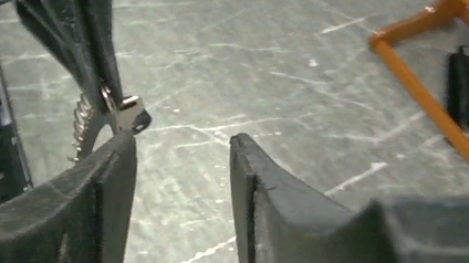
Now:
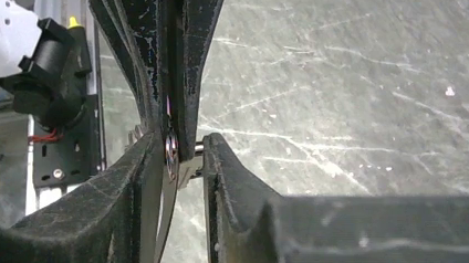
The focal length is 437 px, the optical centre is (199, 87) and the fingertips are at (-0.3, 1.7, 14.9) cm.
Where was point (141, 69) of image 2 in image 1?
[72, 47]
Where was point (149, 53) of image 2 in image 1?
[75, 34]
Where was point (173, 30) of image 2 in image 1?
[86, 16]
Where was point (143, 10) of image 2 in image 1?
[64, 6]
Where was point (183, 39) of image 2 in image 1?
[94, 19]
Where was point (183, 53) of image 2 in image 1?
[97, 28]
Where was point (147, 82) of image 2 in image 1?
[79, 54]
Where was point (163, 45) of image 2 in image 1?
[82, 27]
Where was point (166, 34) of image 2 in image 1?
[83, 19]
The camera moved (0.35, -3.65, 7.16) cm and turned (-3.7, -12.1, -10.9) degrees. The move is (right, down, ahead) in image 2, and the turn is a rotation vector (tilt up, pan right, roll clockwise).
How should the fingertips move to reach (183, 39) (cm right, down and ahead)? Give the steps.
Same point in image 1: (94, 19)
Lens distortion: small
Without the rotation = (94, 19) rotated by (3.7, 12.1, 10.9) degrees = (204, -18)
Shift in y = -18 - 39 = -57 px
Pixels from centre = -18 - 87 = -105 px
Depth = (focal length * move down - pixels from centre * move ahead) / shift = (437 * (-3.65) - (-105) * 7.16) / (-57) = (-1595.05 - (-751.8)) / (-57) = -843.25 / (-57) = 14.8 cm
Right of the camera = (x - centre x) * depth / focal length = (183 - 199) * 14.8 / 437 = -0.5 cm
Down from the camera = (y - centre y) * depth / focal length = (39 - 87) * 14.8 / 437 = -1.6 cm
Offset = (right, down, depth) - fingertips = (-0.5, -1.6, 14.8) - (-0.3, 1.7, 14.9) = (-0.2, -3.3, -0.1) cm
Between the fingers? no
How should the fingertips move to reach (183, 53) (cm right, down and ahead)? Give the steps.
Same point in image 1: (97, 28)
Lens distortion: small
Without the rotation = (97, 28) rotated by (3.7, 12.1, 10.9) degrees = (205, -9)
Shift in y = -9 - 53 = -62 px
Pixels from centre = -9 - 87 = -96 px
Depth = (focal length * move down - pixels from centre * move ahead) / shift = (437 * (-3.65) - (-96) * 7.16) / (-62) = (-1595.05 - (-687.36)) / (-62) = -907.69 / (-62) = 14.6 cm
Right of the camera = (x - centre x) * depth / focal length = (183 - 199) * 14.6 / 437 = -0.5 cm
Down from the camera = (y - centre y) * depth / focal length = (53 - 87) * 14.6 / 437 = -1.1 cm
Offset = (right, down, depth) - fingertips = (-0.5, -1.1, 14.6) - (-0.3, 1.7, 14.9) = (-0.2, -2.8, -0.3) cm
Between the fingers? no
